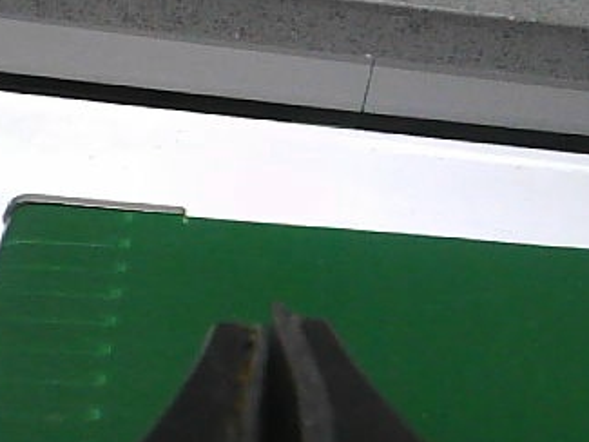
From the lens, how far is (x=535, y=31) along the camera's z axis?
54.4cm

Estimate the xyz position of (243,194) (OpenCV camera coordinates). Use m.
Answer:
(-0.030, -0.016, 0.529)

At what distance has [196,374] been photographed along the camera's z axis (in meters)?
0.10

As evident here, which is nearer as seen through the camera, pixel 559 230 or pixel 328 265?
pixel 328 265

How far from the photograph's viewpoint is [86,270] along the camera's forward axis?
1.205ft

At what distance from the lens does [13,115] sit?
1.839ft

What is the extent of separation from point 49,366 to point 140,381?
0.03 metres

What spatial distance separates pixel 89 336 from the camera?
34.1cm

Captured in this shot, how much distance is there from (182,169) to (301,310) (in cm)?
19.9

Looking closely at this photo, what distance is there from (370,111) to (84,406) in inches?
13.30

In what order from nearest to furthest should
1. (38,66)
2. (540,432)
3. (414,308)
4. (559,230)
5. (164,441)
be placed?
(164,441) → (540,432) → (414,308) → (559,230) → (38,66)

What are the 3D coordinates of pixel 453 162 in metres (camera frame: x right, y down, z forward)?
(0.104, -0.039, 0.582)

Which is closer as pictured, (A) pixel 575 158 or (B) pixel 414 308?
(B) pixel 414 308

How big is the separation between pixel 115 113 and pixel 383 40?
18.0 centimetres

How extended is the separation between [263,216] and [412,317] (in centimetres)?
16.6

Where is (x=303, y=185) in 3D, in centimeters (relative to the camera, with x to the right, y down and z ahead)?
(0.6, -2.2, 54.2)

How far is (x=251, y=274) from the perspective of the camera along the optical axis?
0.38m

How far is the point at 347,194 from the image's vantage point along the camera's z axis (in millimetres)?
542

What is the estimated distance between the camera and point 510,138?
1.995 ft

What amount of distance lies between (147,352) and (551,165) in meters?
0.35

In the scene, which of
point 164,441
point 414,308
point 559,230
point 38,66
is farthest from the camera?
point 38,66

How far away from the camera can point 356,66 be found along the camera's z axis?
0.57m

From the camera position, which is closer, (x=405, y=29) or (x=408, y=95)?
(x=405, y=29)
